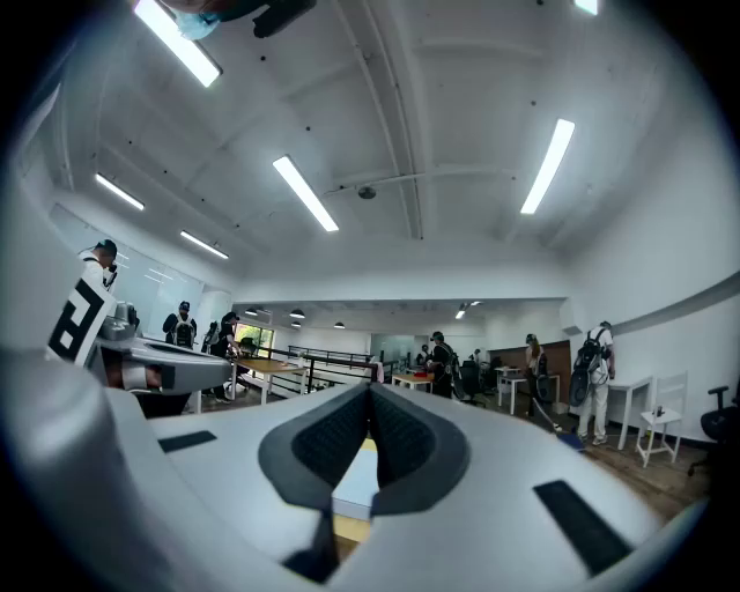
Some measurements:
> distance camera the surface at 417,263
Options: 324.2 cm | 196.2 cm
324.2 cm
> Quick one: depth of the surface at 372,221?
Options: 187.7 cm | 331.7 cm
331.7 cm
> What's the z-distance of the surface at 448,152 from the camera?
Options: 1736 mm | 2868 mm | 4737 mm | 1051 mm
1736 mm
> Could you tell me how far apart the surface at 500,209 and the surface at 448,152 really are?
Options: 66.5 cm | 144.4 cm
144.4 cm
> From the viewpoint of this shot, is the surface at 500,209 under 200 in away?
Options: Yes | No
Yes
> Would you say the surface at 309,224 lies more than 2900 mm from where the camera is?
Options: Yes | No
Yes
